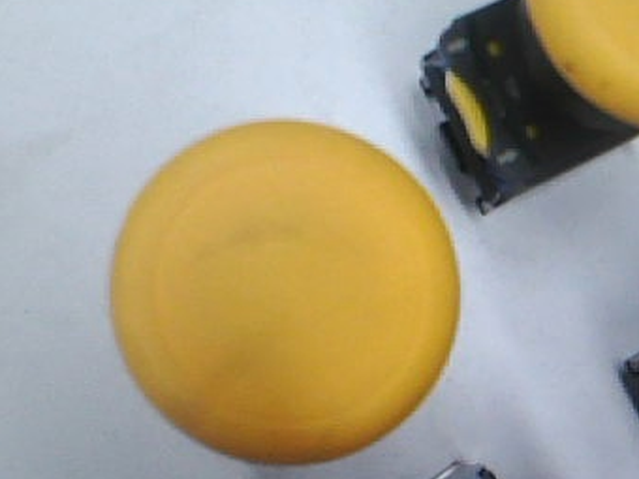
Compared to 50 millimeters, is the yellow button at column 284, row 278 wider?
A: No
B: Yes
A
